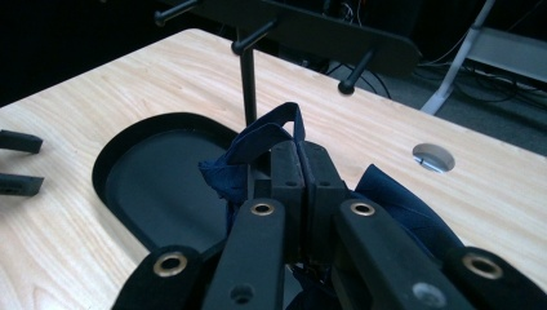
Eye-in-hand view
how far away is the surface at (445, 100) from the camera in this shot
roughly 1.447 meters
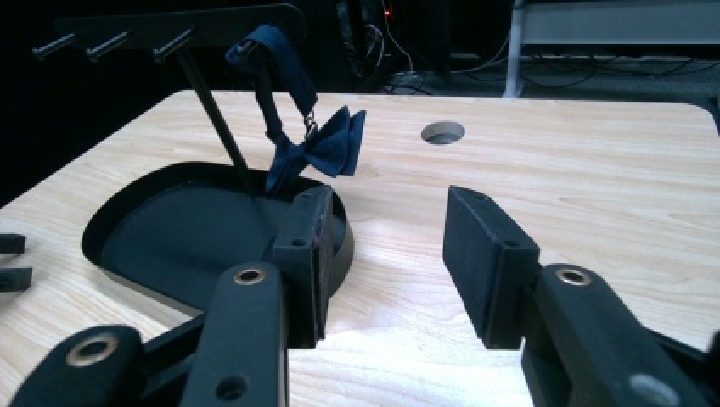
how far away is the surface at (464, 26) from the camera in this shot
roughly 1.861 meters
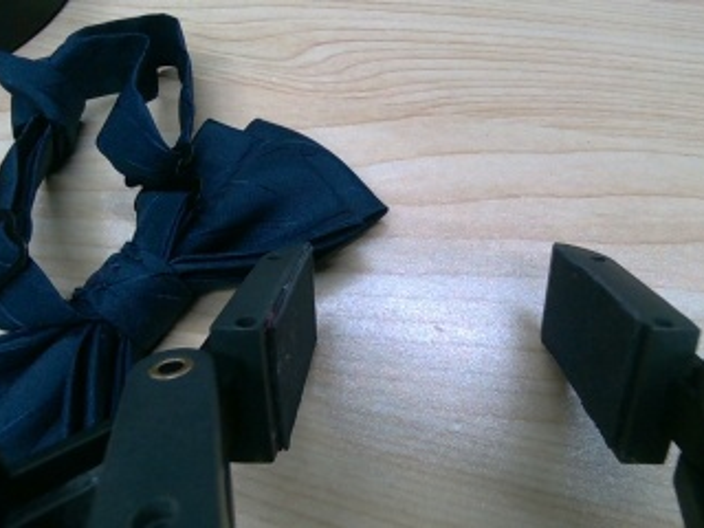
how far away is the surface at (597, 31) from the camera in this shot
roughly 0.157 meters
